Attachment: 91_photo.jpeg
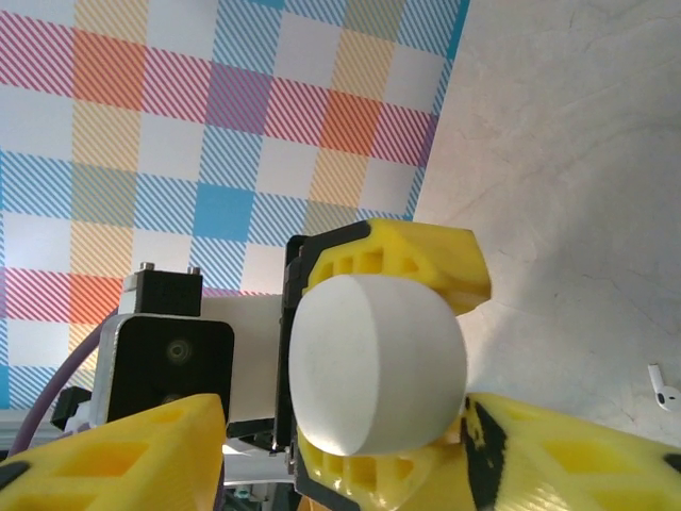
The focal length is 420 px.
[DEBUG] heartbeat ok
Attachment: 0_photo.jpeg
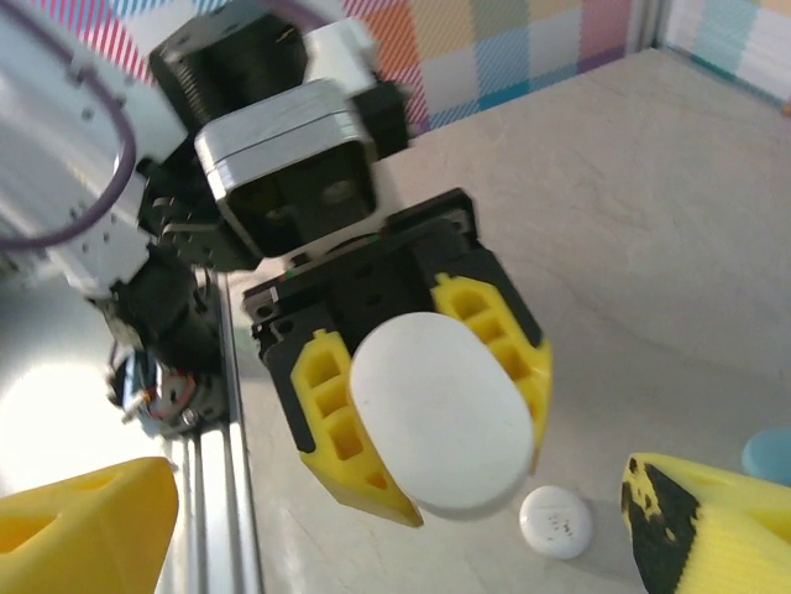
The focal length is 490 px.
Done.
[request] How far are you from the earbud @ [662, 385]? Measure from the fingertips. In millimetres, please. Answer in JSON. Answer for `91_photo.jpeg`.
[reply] {"estimate_mm": 292}
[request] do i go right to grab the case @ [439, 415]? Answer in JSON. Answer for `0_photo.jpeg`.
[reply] {"estimate": true}
